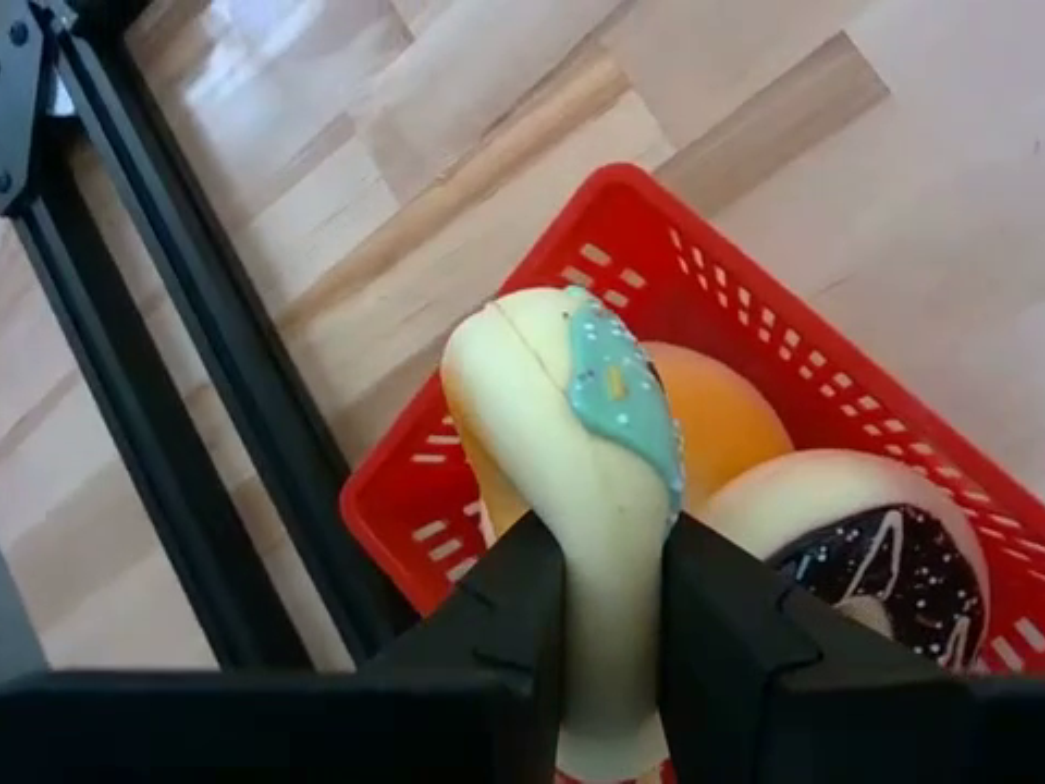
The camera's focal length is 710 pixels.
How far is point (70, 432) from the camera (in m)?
0.30
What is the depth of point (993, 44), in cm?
17.6
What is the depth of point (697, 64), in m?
0.20
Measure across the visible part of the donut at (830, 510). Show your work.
True span ≈ 5.8 cm
Opposite edges: (759, 467), (990, 611)
Span in pixels = √((990 − 759)² + (611 − 467)²) = 272 px
